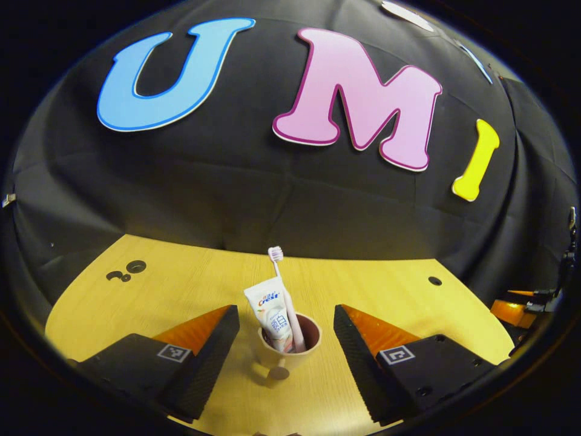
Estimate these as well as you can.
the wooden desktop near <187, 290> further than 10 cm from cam Yes.
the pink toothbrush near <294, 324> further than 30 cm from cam No.
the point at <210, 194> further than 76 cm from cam No.
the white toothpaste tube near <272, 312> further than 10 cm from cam Yes.
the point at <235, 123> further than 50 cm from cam No.
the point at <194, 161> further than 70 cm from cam No.
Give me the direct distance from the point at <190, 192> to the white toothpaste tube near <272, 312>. Roughly 32 cm in a straight line.
